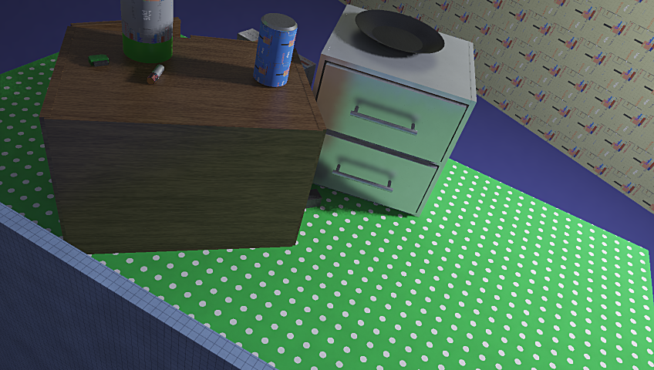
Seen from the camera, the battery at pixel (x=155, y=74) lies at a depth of 84.5 centimeters.
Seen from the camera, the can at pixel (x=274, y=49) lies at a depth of 86.7 centimeters.
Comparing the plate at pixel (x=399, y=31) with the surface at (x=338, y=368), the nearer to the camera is the surface at (x=338, y=368).
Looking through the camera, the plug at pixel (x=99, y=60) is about 84.5 centimeters away.
